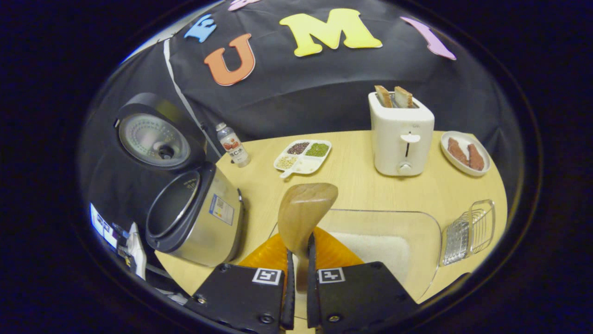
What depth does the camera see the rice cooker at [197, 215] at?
17.8 centimeters

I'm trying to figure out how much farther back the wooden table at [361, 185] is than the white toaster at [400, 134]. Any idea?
10.1 centimeters

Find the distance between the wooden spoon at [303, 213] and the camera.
8.6 centimeters

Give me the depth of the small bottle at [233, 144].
46.6 centimeters

